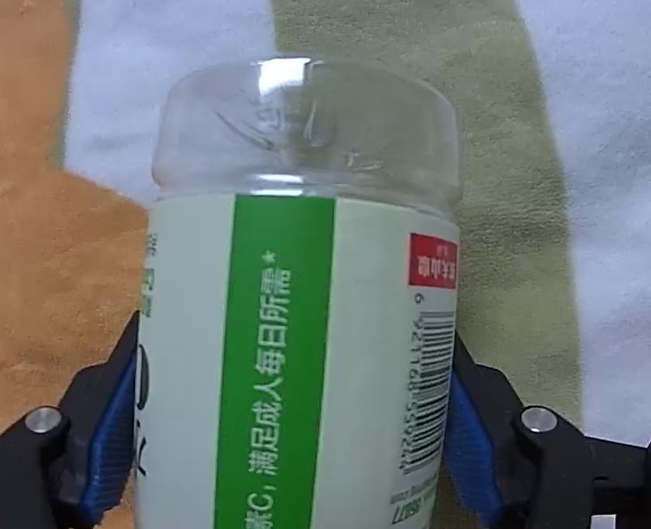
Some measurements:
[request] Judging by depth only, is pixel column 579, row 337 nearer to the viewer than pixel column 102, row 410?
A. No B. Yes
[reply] A. No
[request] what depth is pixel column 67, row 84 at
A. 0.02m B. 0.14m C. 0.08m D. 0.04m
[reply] B. 0.14m
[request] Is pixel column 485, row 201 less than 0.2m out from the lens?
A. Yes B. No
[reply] A. Yes
